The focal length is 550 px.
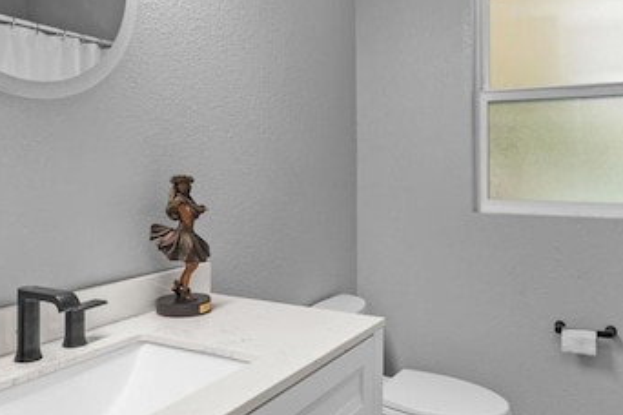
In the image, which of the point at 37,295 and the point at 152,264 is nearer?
the point at 37,295

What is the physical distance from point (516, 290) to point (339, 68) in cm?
118

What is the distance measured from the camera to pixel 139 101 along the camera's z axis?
1.39 m

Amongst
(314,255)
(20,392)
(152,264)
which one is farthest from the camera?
(314,255)

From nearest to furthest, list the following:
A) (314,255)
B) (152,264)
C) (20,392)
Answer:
1. (20,392)
2. (152,264)
3. (314,255)

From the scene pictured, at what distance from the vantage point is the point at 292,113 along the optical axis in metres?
2.03

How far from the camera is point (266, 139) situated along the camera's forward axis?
1.89 metres

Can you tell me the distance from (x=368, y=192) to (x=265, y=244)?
0.76 m

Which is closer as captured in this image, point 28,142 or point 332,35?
point 28,142

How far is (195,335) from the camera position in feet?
3.96

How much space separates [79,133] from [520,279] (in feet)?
5.70

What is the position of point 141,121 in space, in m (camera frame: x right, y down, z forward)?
(-0.43, -0.22, 1.40)

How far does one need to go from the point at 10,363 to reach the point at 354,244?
65.6 inches

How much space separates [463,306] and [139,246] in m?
1.45

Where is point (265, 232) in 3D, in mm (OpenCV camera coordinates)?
(-160, 80, 1907)

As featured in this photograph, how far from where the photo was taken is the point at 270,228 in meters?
1.93

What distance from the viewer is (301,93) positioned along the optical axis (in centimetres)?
208

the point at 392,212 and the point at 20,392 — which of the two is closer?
the point at 20,392

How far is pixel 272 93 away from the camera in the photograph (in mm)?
1906

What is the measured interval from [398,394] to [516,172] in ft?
3.39

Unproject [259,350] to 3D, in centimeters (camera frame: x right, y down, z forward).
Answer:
(-10, 28, 110)

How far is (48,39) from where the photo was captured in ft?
3.83

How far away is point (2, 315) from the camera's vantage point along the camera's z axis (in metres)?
1.09
